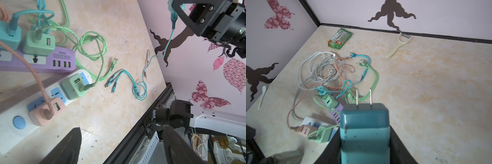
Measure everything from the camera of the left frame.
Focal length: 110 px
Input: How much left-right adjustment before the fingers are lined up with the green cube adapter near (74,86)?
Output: 0.085 m to the left
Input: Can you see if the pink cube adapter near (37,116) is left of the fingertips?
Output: yes
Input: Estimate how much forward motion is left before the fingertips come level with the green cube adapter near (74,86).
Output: about 0.116 m
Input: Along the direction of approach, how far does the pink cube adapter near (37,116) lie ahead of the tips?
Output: about 0.058 m
